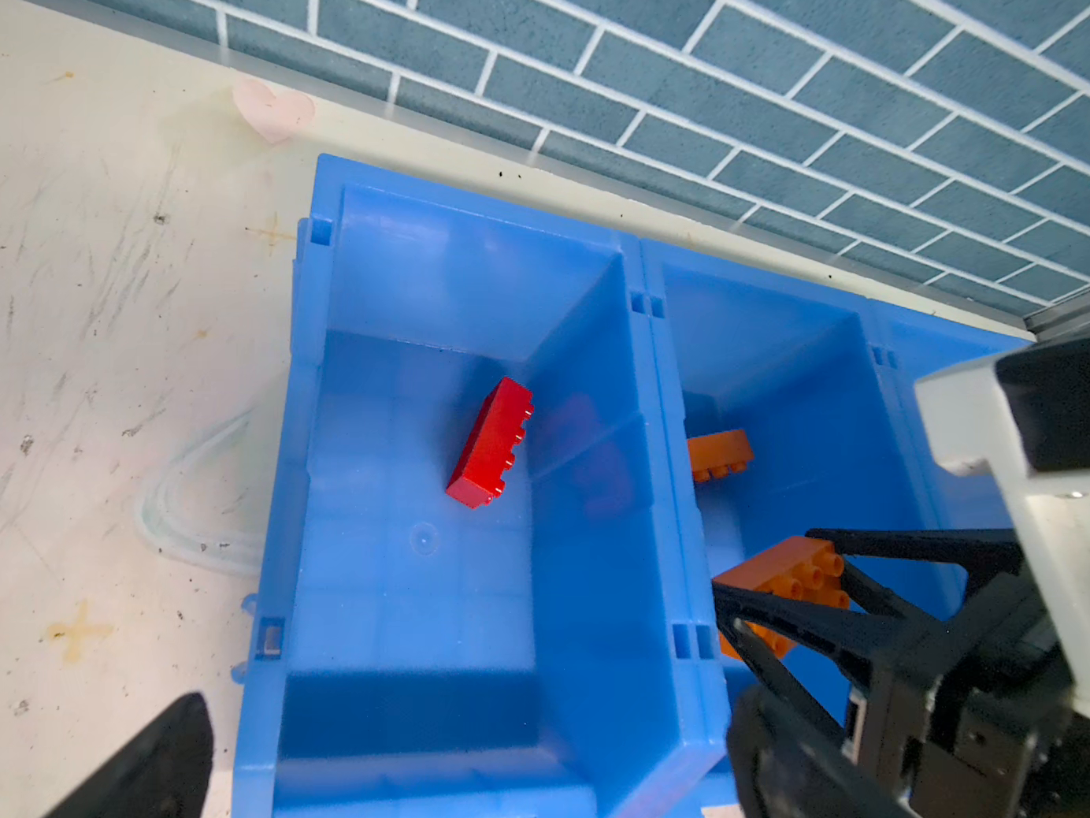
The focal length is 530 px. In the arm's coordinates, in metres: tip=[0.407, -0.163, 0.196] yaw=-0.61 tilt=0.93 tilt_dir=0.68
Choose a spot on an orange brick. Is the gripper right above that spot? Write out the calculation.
Orange brick: at (795, 570)
Where the gripper would land: (339, 666)
Error right in the image ≈ 0.170 m
Error up in the image ≈ 0.035 m
Image right, in the arm's axes = (cos(yaw), sin(yaw)) = (cos(-0.61), sin(-0.61)) = (0.820, -0.573)
Image up, in the arm's axes = (-sin(yaw), cos(yaw)) = (0.573, 0.820)
Move = error right · image right + error up · image up = 0.170 · (0.820, -0.573) + 0.035 · (0.573, 0.820) = (0.159, -0.069) m
Goal = tip + move = (0.407, -0.163) + (0.159, -0.069) = (0.566, -0.232) m
Distance to move = √(0.159² + (-0.069)²) = 0.173 m
Lined up (within 0.02 m)? 0.173 ≥ 0.02, so no
